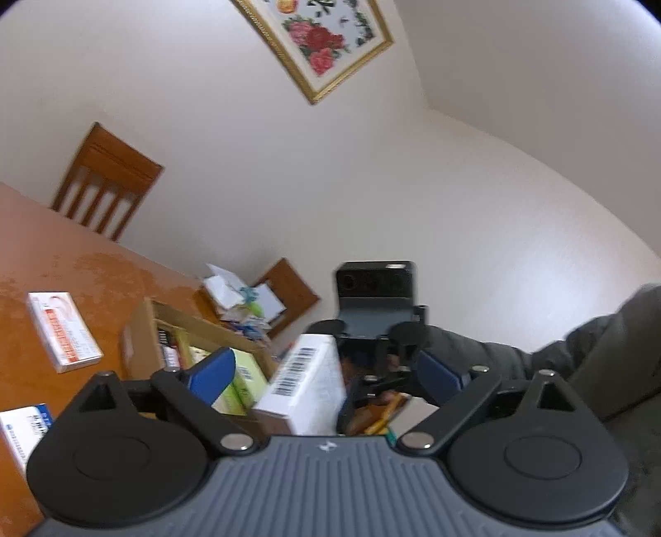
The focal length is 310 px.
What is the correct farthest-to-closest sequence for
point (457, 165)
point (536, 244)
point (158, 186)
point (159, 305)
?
point (457, 165) → point (536, 244) → point (158, 186) → point (159, 305)

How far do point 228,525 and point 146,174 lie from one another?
4.398 feet

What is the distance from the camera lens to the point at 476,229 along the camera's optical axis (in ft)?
4.890

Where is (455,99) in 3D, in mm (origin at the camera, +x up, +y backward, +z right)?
(1103, -1550, 788)

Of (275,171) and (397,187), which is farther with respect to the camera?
(397,187)

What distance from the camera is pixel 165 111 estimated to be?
97.7 cm

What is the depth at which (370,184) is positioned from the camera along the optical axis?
182.5 centimetres

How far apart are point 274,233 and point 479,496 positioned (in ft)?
6.000

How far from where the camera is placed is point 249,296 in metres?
0.986

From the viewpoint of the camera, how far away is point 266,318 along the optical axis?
5.484 feet

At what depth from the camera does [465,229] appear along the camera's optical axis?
1518 mm

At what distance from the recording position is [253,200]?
5.125 ft

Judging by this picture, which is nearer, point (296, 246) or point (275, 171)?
point (275, 171)

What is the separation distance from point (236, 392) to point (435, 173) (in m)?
1.634

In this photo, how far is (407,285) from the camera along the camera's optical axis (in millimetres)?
317

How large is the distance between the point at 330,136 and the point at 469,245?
3.113ft

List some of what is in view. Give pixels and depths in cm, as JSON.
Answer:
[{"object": "open cardboard box", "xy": [139, 330], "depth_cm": 39.5}]

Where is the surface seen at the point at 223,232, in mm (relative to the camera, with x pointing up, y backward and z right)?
(243, -1576, -557)
